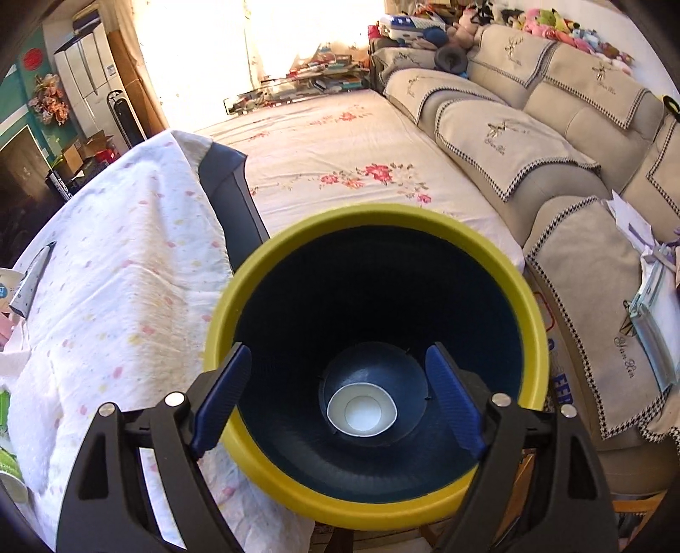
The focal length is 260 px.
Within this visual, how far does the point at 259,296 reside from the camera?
19.6 cm

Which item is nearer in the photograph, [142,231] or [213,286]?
[142,231]

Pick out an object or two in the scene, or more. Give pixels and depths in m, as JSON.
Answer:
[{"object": "floral-sheeted bed", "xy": [340, 149], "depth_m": 1.177}, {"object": "yellow-rimmed bin", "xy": [527, 306], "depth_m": 0.146}, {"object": "white paper cup", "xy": [361, 411], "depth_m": 0.271}]

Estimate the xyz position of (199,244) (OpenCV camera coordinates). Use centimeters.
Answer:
(-13.8, -3.4, 23.6)

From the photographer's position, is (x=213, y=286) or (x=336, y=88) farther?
(x=336, y=88)

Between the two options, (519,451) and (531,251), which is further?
(531,251)

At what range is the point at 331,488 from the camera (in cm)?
13.2

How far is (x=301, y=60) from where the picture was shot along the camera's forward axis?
179.3cm

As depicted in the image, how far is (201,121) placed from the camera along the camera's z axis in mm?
1976

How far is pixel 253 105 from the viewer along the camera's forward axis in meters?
1.824

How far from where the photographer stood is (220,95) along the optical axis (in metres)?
1.854

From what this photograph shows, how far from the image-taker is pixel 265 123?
1.538m

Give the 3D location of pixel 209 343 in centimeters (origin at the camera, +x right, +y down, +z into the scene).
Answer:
(-8.6, 4.4, 15.7)

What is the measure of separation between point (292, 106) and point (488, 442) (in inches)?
86.19

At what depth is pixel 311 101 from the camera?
67.15 inches

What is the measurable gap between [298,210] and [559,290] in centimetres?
89.9

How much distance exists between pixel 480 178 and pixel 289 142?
39.44 inches

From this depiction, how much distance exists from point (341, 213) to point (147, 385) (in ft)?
0.613
